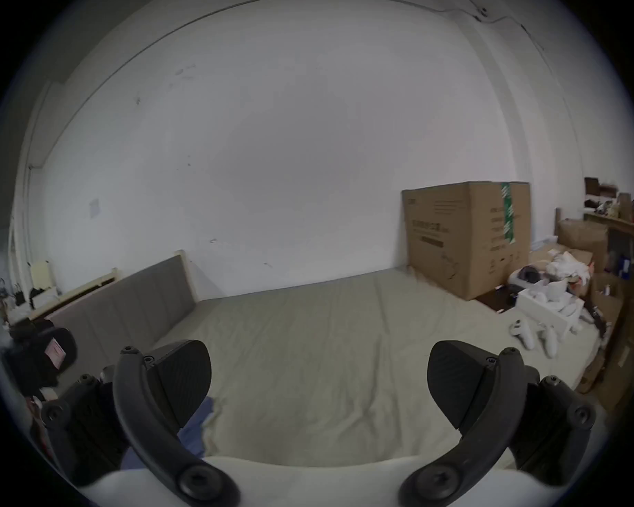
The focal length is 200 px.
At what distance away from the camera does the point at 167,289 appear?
91.4cm

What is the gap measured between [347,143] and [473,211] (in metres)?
0.792

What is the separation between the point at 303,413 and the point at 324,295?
66.9 cm

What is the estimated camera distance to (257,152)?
1024 millimetres

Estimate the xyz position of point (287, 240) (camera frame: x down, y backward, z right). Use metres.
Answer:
(-0.079, -1.152, -0.177)

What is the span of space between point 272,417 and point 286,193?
41.22 inches

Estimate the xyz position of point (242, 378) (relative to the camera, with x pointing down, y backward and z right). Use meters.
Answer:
(0.385, -0.496, -0.229)

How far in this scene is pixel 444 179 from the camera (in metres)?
1.101

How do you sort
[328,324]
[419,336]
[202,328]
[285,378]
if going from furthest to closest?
[202,328]
[328,324]
[419,336]
[285,378]

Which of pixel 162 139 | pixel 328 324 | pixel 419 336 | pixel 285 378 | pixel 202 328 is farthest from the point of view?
pixel 162 139

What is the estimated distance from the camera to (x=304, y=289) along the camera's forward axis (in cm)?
112.9

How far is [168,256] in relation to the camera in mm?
1125

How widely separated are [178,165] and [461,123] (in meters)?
2.062

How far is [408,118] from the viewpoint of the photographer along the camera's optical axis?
0.997m

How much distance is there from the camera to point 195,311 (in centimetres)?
103.0

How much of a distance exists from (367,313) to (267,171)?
92.8cm

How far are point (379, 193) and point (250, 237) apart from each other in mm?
827

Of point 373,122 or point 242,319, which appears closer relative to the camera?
point 242,319

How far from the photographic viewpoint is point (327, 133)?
1.017 meters

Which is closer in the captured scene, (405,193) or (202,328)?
(202,328)

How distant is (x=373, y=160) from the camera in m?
1.066

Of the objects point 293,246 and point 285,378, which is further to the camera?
point 293,246

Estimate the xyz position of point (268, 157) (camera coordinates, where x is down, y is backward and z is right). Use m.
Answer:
(-0.563, -1.035, -0.283)
